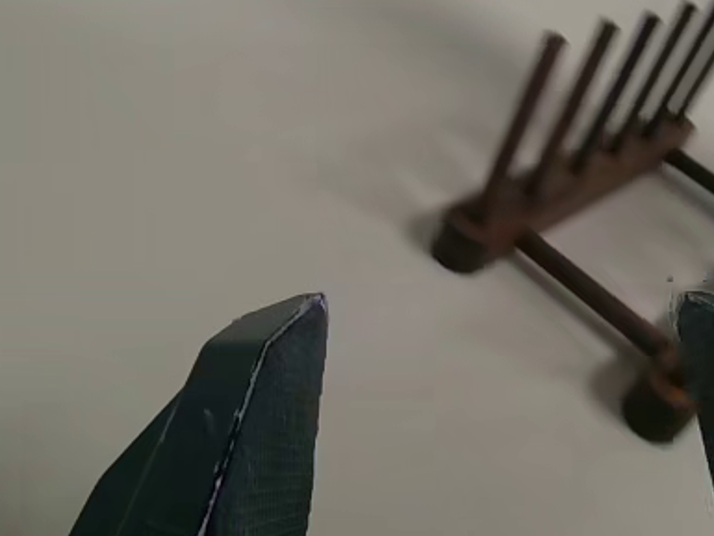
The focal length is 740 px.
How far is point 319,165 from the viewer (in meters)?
0.301

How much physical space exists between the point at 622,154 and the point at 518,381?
15.8 cm

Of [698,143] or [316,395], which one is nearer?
[316,395]

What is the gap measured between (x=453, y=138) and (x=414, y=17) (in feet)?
0.426

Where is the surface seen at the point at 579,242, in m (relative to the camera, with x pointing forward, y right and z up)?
(0.310, 0.096, 0.011)

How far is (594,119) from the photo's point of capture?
30.2 centimetres

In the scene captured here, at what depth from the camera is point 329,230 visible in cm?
27.4

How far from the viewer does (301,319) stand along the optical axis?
0.091m

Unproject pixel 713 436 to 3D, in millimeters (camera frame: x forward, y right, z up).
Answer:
(89, 45, -22)

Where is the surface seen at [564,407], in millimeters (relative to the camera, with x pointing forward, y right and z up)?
(238, 69, -46)

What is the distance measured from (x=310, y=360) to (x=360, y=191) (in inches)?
8.11

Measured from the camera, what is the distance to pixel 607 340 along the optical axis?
26.8 cm

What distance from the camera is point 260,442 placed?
73 millimetres

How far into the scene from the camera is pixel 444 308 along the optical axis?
0.259 meters

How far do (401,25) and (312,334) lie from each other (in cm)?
36.4

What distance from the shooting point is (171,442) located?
69 mm

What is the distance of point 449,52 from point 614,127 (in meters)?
0.103

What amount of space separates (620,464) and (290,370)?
173mm

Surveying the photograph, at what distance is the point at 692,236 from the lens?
0.339 meters
